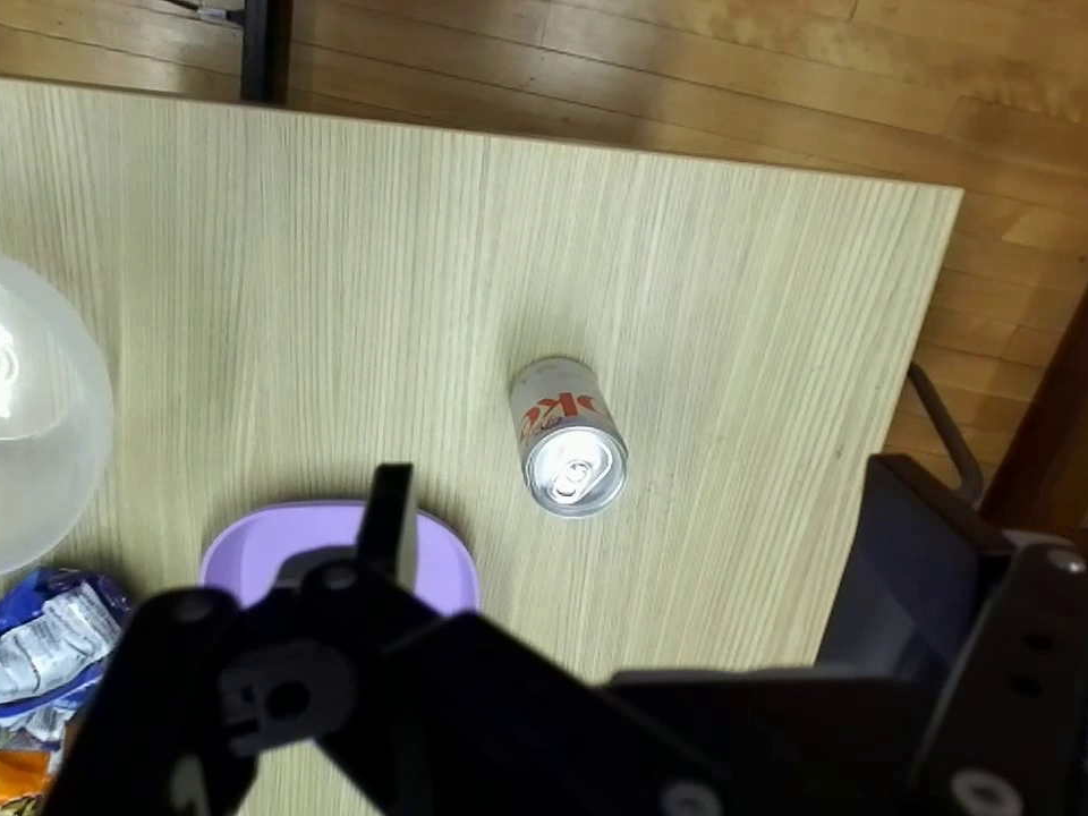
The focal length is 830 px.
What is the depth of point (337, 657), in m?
0.105
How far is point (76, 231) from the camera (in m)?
0.480
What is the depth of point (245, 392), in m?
0.521
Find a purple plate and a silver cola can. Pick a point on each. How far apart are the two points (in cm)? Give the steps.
Purple plate: pixel (281, 530), depth ≈ 55.8 cm
Silver cola can: pixel (569, 440), depth ≈ 42.2 cm
Offset in the image plane ≈ 19.2 cm
Depth offset = 55.8 − 42.2 = 13.6 cm
Straight-line distance = √(offset in the image plane² + depth offset²) = √(19.2² + 13.6²) = 23.5 cm
